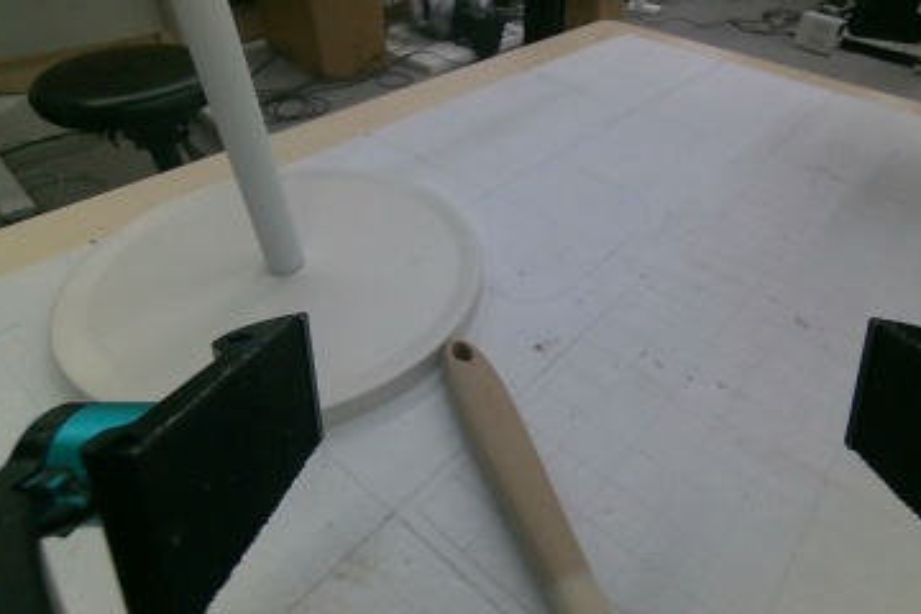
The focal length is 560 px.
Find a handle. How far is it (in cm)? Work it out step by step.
Pixel: (497, 436)
Edges: (495, 492), (544, 470)
Apparent size = sqrt((544 - 495)^2 + (492 - 470)^2) = 54 px
Actual size: about 2.0 cm
Distance = focal length * actual size / apparent size = 560 * 2.0 / 54 = 20.7 cm
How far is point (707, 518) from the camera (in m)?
0.215
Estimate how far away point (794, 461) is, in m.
0.236
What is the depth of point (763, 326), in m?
0.299
